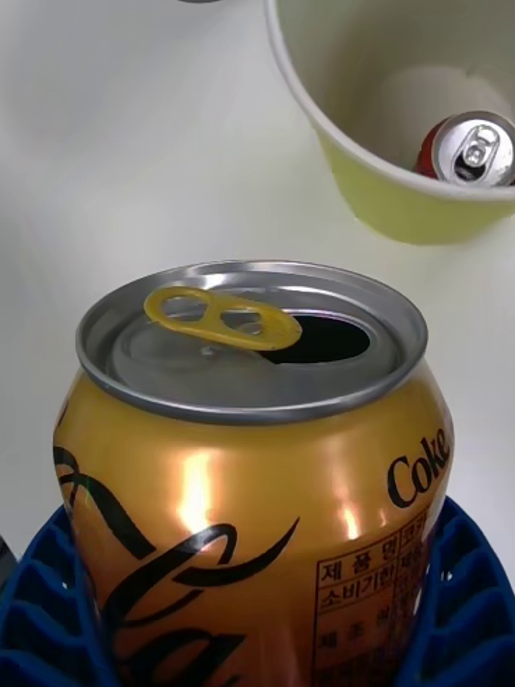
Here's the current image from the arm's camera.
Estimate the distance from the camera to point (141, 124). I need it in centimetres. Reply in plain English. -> The distance between the camera and point (141, 124) comes out to 51.9 cm.
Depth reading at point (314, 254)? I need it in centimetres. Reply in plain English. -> The photo places point (314, 254) at a depth of 48.4 cm.
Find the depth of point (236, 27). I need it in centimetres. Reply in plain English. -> The scene depth at point (236, 27) is 50.6 cm.
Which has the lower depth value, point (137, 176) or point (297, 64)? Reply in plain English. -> The nearer to the camera, of point (137, 176) and point (297, 64), is point (297, 64).
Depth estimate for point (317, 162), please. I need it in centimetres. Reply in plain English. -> The camera sees point (317, 162) at a depth of 48.6 cm.
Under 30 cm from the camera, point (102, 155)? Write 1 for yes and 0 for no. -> 0
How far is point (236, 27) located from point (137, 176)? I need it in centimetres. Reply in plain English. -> The direct distance between point (236, 27) and point (137, 176) works out to 17.2 cm.
